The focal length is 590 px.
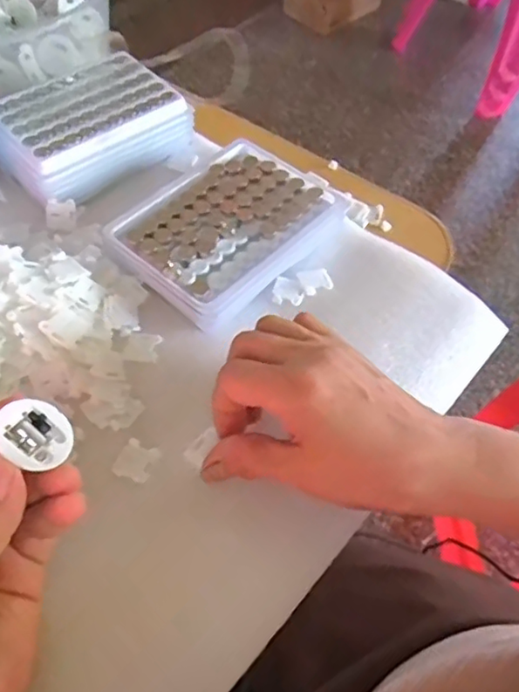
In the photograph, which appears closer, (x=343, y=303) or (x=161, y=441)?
(x=161, y=441)

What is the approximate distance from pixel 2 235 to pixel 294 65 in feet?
5.768

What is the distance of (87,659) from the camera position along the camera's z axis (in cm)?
26.8

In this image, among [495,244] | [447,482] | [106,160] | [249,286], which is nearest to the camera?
[447,482]

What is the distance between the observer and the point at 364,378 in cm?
28.1

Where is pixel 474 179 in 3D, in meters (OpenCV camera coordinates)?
(0.578, -0.447, 1.610)

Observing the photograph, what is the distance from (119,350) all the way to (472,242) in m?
1.293

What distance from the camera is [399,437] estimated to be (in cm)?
26.4

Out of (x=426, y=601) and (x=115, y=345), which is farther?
(x=426, y=601)

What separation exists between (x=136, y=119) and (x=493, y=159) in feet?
4.886

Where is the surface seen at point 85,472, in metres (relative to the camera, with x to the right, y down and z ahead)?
(-0.091, 0.066, 0.310)

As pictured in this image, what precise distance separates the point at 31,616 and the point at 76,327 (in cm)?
15.3

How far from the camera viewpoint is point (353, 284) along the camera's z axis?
15.27 inches

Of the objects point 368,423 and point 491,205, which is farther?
point 491,205

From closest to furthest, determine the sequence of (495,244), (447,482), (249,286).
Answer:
(447,482) → (249,286) → (495,244)

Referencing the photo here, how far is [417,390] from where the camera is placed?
35.9 centimetres

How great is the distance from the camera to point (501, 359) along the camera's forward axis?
1.249m

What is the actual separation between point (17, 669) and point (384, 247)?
0.320m

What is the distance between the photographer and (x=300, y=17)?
6.733 ft

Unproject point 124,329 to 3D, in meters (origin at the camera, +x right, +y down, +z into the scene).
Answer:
(-0.082, -0.010, 0.359)

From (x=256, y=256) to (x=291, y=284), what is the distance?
0.106 feet

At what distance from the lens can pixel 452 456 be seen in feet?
0.875

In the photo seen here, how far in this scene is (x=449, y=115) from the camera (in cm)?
176.3
